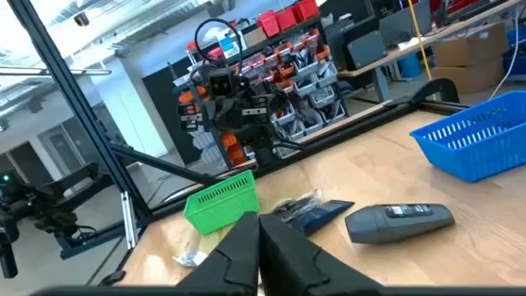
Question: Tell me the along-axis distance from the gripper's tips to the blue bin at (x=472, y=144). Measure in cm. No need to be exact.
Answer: 26 centimetres

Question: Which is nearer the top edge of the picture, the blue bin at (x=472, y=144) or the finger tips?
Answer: The blue bin at (x=472, y=144)

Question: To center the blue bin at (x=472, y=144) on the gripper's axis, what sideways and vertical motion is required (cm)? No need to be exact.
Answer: Right: 29 centimetres and down: 4 centimetres

